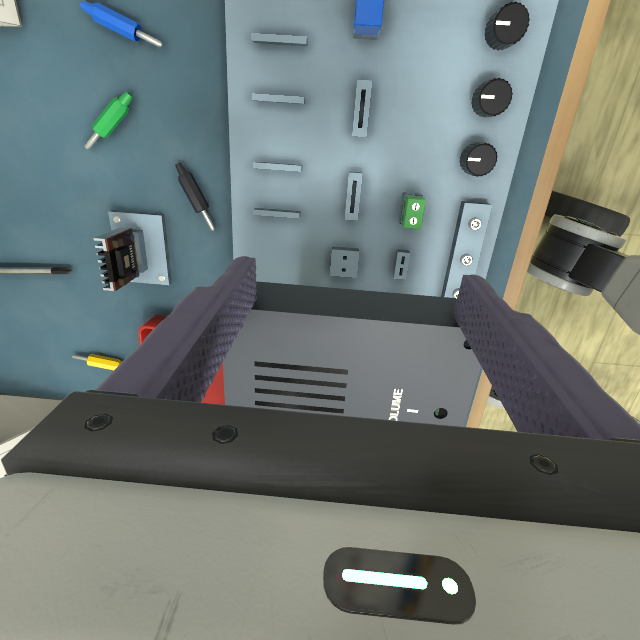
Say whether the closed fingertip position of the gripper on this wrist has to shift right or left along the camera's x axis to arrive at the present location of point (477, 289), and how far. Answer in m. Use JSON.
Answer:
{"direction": "right", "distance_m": 0.054}

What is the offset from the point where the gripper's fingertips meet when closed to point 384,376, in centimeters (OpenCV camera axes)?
(1.6, 4.9, 0.7)

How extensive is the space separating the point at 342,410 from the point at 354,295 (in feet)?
0.221

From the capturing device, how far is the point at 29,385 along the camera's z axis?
40.8cm

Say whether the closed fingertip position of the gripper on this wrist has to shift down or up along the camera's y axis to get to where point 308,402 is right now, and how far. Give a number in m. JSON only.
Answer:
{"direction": "down", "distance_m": 0.065}

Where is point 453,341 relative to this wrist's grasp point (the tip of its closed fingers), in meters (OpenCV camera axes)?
(0.050, 0.029, -0.005)

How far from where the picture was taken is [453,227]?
0.999 ft

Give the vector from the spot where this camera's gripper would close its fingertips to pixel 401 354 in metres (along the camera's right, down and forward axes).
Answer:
(0.024, 0.036, 0.001)

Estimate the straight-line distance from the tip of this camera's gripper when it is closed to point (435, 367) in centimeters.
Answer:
6.1

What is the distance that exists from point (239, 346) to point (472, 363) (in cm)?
12.5

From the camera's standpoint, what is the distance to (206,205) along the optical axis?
1.011 ft

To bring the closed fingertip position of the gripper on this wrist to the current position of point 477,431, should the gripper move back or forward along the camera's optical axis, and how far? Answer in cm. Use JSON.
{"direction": "back", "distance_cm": 12.9}

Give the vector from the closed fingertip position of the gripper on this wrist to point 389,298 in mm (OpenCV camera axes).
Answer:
(21, 5, 21)

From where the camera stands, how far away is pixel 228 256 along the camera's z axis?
333mm

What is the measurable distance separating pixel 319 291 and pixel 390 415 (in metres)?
0.083

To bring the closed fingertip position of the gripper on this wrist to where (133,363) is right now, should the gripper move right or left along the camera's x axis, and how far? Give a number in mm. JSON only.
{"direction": "left", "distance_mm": 72}

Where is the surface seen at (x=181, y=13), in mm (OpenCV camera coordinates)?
(-93, -206, 262)

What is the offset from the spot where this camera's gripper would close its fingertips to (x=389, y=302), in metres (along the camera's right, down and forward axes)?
(0.020, 0.007, 0.015)

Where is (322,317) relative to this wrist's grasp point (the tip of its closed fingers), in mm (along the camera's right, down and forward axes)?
(-18, 16, -6)

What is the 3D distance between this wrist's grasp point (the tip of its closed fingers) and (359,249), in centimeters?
11.8
